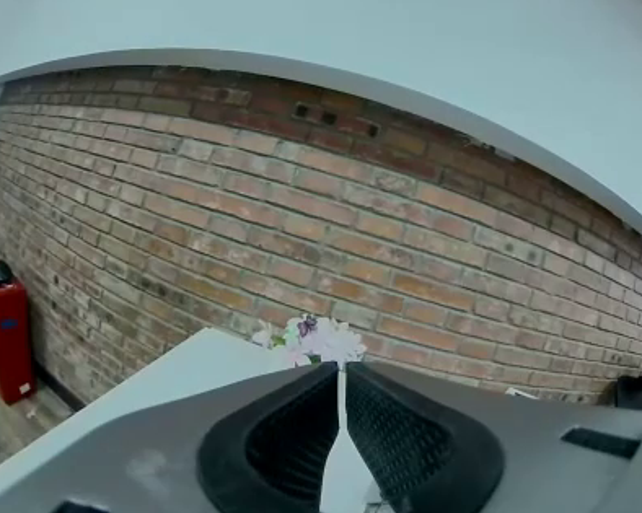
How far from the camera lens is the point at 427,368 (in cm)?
60.0

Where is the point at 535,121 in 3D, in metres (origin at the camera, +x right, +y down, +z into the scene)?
(0.484, -0.303, 0.396)

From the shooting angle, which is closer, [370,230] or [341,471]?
[341,471]

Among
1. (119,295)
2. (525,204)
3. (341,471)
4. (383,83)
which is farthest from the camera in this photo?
(119,295)

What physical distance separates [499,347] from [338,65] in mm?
822

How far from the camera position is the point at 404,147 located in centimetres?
56.2

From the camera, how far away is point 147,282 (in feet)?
2.135

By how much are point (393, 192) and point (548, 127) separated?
41.4cm

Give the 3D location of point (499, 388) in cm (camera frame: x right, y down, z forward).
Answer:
(52.4, 40.3, 58.5)

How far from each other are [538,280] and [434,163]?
1.486 feet

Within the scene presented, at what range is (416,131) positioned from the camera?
0.555 metres

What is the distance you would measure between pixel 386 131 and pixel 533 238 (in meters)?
0.504

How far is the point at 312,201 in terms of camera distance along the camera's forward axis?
23.35 inches

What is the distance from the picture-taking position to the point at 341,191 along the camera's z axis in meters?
0.585

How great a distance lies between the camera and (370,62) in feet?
1.376

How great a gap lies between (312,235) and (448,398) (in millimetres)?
544

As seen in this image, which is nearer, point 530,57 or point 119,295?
point 530,57

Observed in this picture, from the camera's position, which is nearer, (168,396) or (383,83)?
(168,396)

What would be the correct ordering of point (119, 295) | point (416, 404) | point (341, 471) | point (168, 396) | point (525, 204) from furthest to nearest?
point (119, 295)
point (525, 204)
point (168, 396)
point (341, 471)
point (416, 404)

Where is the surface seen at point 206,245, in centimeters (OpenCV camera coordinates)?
(-30.6, -2.8, 62.5)

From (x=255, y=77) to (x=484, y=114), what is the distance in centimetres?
59.1

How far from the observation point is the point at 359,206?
58.4cm

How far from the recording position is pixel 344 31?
416mm
